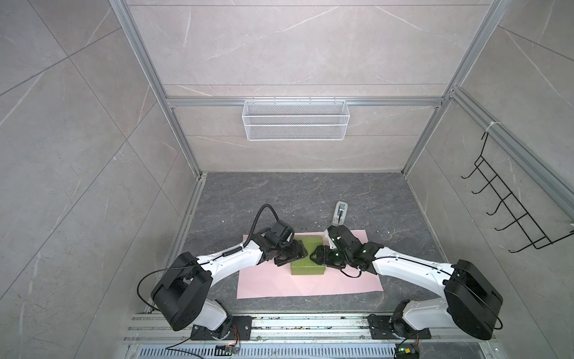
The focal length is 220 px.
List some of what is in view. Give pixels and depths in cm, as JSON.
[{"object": "white wire mesh basket", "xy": [269, 123], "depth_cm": 95.5}]
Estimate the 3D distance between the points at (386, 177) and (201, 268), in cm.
106.3
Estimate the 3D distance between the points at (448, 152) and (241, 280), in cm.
102.9
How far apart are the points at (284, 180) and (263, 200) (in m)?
0.171
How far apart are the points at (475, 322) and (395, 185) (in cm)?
83.6
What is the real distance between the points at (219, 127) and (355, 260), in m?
0.845
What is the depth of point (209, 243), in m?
0.959
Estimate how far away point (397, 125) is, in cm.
104.2
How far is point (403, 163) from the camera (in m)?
1.232
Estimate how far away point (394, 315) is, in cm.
66.9
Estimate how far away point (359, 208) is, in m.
1.076
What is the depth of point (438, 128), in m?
1.015
